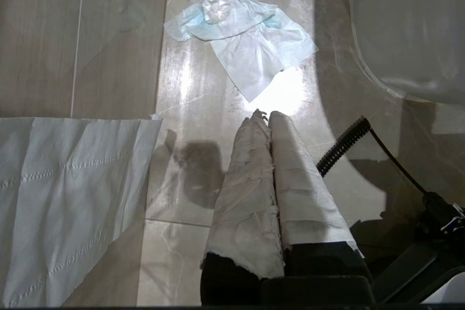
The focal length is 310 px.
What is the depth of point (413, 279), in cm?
37.1
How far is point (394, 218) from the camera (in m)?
0.590
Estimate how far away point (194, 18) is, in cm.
57.2
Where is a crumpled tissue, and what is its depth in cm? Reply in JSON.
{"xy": [245, 45], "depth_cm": 57.3}
